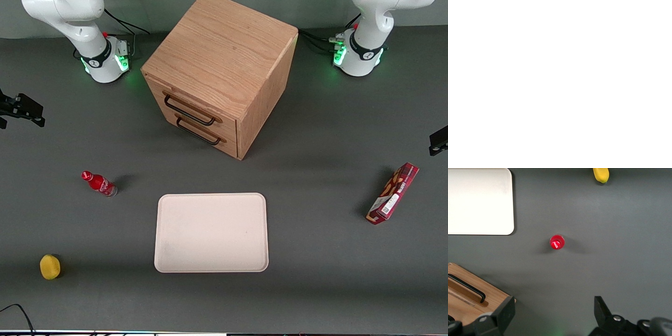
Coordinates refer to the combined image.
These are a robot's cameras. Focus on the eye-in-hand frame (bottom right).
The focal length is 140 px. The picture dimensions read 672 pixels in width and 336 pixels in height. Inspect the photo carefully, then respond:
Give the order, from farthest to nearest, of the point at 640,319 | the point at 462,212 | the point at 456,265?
the point at 640,319, the point at 456,265, the point at 462,212

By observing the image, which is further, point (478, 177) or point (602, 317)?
point (478, 177)

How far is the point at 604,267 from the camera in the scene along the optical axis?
0.604 meters

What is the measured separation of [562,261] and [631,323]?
1.647ft

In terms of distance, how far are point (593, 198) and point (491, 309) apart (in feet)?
1.933

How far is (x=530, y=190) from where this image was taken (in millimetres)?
550

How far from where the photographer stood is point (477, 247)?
0.589m

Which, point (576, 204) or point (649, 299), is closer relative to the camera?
point (576, 204)

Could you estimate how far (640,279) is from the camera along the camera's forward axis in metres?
0.614

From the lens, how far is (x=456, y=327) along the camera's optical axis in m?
0.094

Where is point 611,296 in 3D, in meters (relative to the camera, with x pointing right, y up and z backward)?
(0.230, -0.206, -0.627)

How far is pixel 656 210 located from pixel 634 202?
0.099 m

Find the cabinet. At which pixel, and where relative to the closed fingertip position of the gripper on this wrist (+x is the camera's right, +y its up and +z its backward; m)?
(473,299), offset (-0.317, -0.121, -0.337)

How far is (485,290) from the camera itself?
564 millimetres

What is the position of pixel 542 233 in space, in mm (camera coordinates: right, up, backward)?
(-80, 81, -578)

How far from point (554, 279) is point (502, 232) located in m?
0.305

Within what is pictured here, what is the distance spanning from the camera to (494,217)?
1.858 feet

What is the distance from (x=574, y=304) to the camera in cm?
63.4
